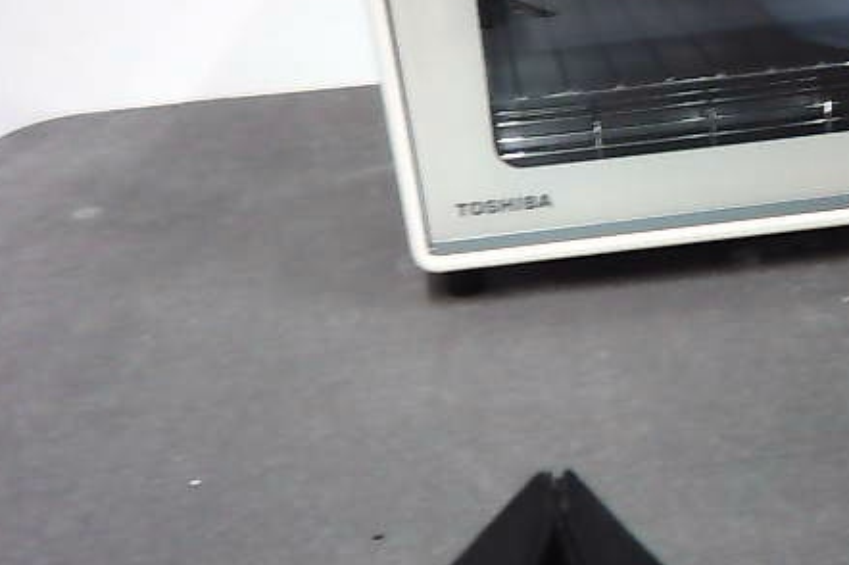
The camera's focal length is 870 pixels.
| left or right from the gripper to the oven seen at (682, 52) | right |
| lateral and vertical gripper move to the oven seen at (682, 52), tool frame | right by 0.050 m, up by 0.050 m |
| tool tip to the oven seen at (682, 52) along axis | 0.260 m |
